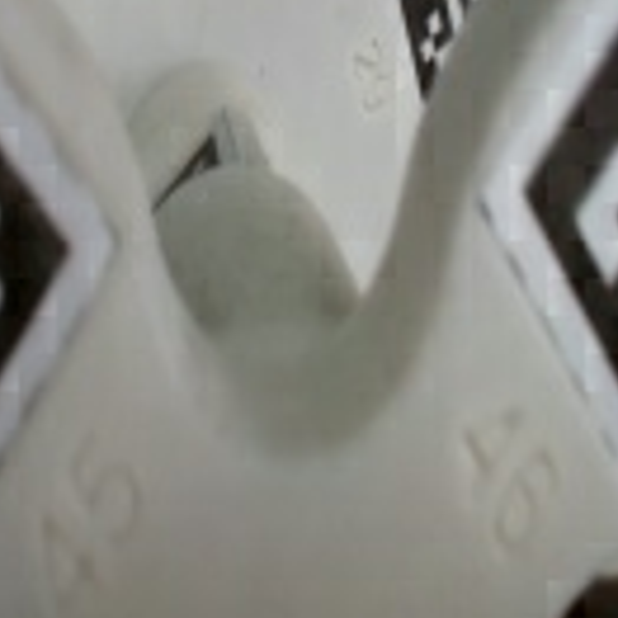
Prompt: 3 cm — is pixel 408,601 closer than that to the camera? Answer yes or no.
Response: No

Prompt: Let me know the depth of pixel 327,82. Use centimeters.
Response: 17.1 cm

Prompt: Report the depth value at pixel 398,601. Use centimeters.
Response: 6.3 cm

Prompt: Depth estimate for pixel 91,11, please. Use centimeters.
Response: 15.7 cm

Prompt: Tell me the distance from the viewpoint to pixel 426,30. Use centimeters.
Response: 17.4 cm

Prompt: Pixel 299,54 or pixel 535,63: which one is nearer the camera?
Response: Pixel 535,63

